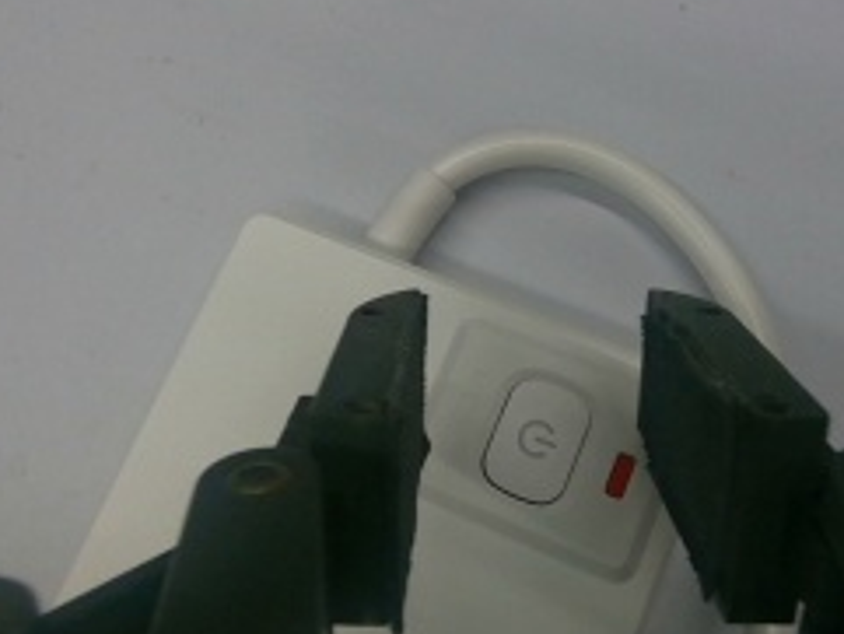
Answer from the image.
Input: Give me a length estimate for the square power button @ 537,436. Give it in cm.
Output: Roughly 1.9 cm.
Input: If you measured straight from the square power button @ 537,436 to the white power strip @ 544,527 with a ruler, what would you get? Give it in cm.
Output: I'd say 1.3 cm.
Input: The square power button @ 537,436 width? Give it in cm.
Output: Roughly 1.2 cm.
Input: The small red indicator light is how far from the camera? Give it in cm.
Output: Depth: 11.4 cm.
